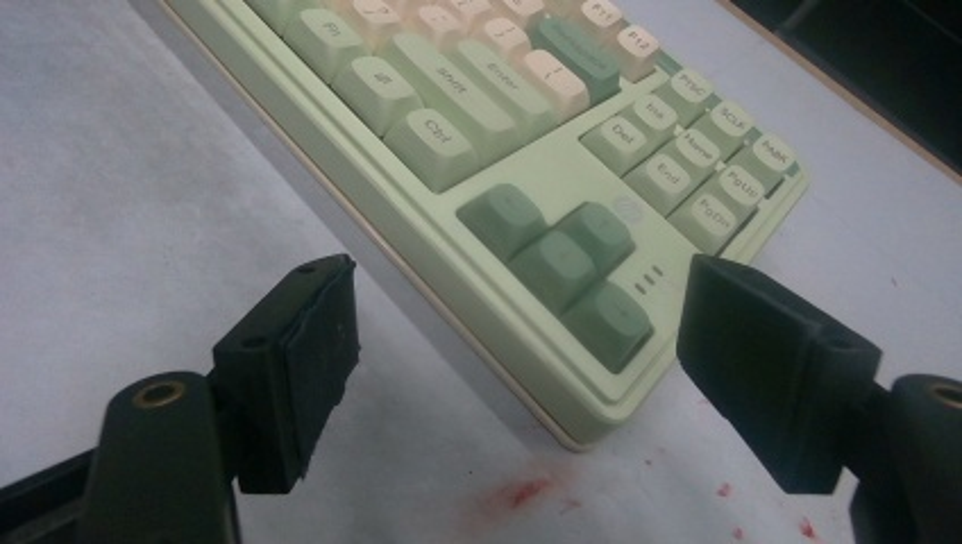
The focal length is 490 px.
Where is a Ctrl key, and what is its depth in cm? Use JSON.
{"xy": [425, 141], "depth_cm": 12.9}
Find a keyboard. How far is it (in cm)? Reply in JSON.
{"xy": [536, 155], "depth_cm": 14.9}
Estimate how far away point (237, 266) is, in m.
0.123
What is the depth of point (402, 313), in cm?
13.2
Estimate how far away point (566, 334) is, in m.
0.119
